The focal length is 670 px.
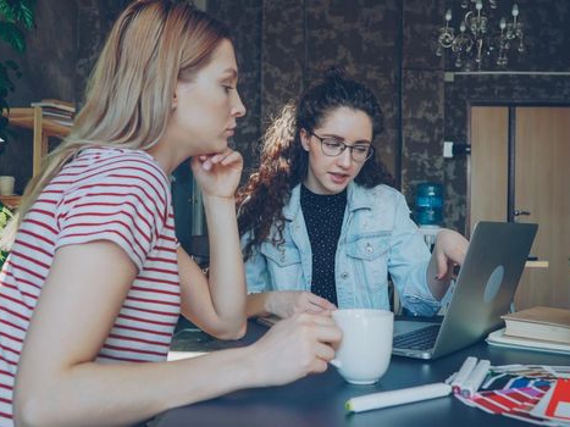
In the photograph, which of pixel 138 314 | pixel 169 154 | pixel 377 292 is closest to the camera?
pixel 138 314

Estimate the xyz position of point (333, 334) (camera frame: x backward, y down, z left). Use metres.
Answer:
(-0.87, 0.16, -0.06)

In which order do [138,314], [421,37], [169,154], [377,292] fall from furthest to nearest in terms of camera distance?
1. [421,37]
2. [377,292]
3. [169,154]
4. [138,314]

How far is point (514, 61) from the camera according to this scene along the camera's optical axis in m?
6.81

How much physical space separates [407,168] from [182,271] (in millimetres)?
5340

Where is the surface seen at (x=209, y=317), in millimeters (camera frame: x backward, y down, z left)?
(-1319, 205, 148)

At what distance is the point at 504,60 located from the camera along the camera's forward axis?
5683 mm

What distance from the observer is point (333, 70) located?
2.25 meters

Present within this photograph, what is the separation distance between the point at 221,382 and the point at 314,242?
1.28m

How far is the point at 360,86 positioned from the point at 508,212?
5.25 metres

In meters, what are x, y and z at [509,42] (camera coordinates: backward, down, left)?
(-6.76, -1.74, -2.28)

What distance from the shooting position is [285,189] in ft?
7.00

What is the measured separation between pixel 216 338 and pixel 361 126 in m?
0.94

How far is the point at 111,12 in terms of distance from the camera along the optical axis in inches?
198

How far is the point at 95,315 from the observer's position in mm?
767

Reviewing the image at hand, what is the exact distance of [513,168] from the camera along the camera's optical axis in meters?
6.96

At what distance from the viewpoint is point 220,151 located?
130 centimetres

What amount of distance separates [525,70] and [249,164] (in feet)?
9.83

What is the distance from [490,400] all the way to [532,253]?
6.64 metres

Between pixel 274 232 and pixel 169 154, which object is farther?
pixel 274 232

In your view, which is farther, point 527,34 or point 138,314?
point 527,34

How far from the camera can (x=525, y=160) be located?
22.9 ft

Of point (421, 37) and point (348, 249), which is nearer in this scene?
point (348, 249)
